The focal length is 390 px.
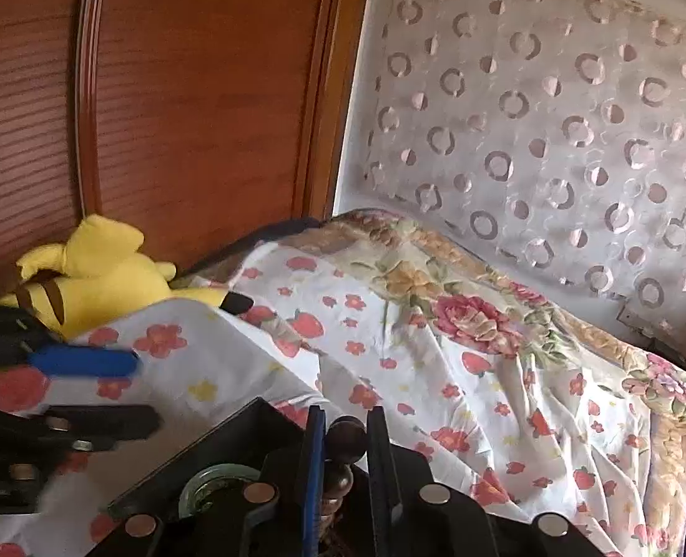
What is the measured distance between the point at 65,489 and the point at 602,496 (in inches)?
30.42

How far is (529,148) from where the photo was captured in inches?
63.13

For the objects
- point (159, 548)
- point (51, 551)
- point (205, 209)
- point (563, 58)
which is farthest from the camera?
point (563, 58)

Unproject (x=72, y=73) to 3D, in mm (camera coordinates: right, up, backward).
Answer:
(-536, 434, -549)

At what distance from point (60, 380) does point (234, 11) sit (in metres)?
0.89

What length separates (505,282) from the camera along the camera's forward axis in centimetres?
117.0

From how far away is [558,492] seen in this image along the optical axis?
454mm

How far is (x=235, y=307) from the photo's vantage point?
2.312 feet

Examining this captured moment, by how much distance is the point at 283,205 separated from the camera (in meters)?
1.24

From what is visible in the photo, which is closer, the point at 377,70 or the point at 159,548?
the point at 159,548

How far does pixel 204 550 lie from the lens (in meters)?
0.06

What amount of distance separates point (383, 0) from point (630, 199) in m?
1.62

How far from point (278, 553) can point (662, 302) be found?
2036 millimetres

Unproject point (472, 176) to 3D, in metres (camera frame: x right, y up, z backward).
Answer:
(0.650, 0.530, -1.827)

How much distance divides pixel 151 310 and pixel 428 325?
0.63 meters

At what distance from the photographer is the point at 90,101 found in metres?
0.59

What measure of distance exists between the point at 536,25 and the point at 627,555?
6.424 feet

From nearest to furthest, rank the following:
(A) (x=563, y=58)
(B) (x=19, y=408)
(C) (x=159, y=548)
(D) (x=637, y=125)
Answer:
(C) (x=159, y=548)
(B) (x=19, y=408)
(D) (x=637, y=125)
(A) (x=563, y=58)

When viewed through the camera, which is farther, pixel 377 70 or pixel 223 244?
pixel 377 70

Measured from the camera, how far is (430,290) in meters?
1.04

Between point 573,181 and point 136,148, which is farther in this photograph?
point 573,181

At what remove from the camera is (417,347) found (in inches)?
32.10

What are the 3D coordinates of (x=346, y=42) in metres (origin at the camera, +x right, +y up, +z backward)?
(0.018, 1.280, -1.787)
